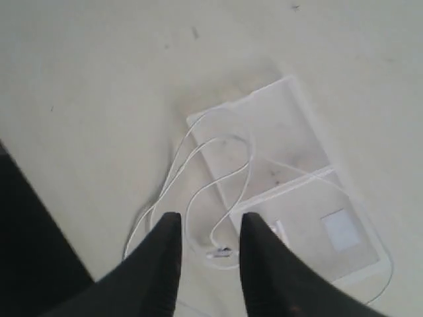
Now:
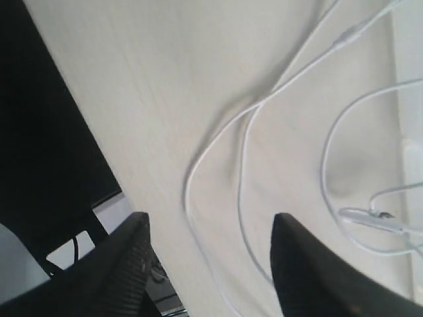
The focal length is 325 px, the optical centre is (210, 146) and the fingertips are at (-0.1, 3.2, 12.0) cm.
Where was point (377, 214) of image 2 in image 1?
[221, 249]
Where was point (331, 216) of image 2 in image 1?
[201, 257]
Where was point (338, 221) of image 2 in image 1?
[205, 259]
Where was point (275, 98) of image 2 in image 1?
[161, 200]
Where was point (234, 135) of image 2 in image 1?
[145, 225]
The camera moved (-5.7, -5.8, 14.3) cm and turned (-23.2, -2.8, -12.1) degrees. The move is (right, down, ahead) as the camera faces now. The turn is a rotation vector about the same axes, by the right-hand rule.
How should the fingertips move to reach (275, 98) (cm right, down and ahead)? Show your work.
Same point in image 1: (161, 200)
Lens distortion: small
Corrected for the turn = (161, 200) rotated by (23.2, 2.8, 12.1) degrees = (180, 57)
Parallax in x = 180 - 275 = -95 px
Pixels from centre = 180 - 210 = -30 px
Depth = (focal length × move right - pixels from centre × move ahead) / parallax = (325 × (-5.7) - (-30) × 14.3) / (-95) = (-1852.5 - (-429)) / (-95) = -1423.5 / (-95) = 15.0 cm
Right of the camera = (x - centre x) × depth / focal length = (275 - 210) × 15.0 / 325 = 3.0 cm
Down from the camera = (y - centre y) × depth / focal length = (98 - 146) × 15.0 / 325 = -2.2 cm
Offset = (right, down, depth) - fingertips = (3.0, -2.2, 15.0) - (-0.1, 3.2, 12.0) = (3.1, -5.4, 3.0) cm
Between the fingers? no
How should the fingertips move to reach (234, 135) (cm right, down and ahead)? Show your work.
Same point in image 1: (145, 225)
Lens distortion: small
Corrected for the turn = (145, 225) rotated by (23.2, 2.8, 12.1) degrees = (161, 79)
Parallax in x = 161 - 234 = -73 px
Pixels from centre = 161 - 210 = -49 px
Depth = (focal length × move right - pixels from centre × move ahead) / parallax = (325 × (-5.7) - (-49) × 14.3) / (-73) = (-1852.5 - (-700.7)) / (-73) = -1151.8 / (-73) = 15.8 cm
Right of the camera = (x - centre x) × depth / focal length = (234 - 210) × 15.8 / 325 = 1.2 cm
Down from the camera = (y - centre y) × depth / focal length = (135 - 146) × 15.8 / 325 = -0.5 cm
Offset = (right, down, depth) - fingertips = (1.2, -0.5, 15.8) - (-0.1, 3.2, 12.0) = (1.3, -3.7, 3.8) cm
Between the fingers? no
